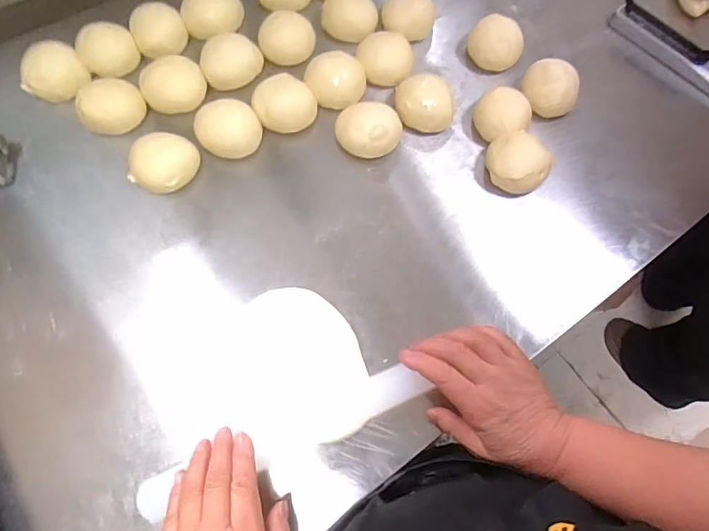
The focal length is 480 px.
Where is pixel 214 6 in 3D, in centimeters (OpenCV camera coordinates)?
(-16.4, -30.6, 58.1)

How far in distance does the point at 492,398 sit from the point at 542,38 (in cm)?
46.4

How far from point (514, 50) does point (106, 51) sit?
0.458 m

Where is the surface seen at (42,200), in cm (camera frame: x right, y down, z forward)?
(-31.3, -6.6, 51.2)

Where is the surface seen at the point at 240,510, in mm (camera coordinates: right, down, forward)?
(-79, 172, 344)

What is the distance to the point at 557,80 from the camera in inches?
20.12

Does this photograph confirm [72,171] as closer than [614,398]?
Yes

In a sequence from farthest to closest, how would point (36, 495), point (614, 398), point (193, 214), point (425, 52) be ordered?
point (614, 398) → point (425, 52) → point (193, 214) → point (36, 495)

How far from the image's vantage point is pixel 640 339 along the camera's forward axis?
1253mm

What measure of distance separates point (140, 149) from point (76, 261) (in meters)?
0.125

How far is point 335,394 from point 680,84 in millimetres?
549

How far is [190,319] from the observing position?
18.36 inches

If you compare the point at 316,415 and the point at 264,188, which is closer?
the point at 316,415

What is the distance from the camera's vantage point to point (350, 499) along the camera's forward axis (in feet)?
1.400

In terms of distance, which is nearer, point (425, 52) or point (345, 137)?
point (345, 137)

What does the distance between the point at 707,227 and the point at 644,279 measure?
1.319 ft

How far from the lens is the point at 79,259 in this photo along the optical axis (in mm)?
487

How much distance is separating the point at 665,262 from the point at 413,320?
1.151m

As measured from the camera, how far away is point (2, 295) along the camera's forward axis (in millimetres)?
478

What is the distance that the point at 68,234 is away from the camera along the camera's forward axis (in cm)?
49.5

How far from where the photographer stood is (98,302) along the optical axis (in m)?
0.468

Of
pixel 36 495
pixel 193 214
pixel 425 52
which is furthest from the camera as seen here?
pixel 425 52

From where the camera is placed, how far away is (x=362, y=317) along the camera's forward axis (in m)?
0.465
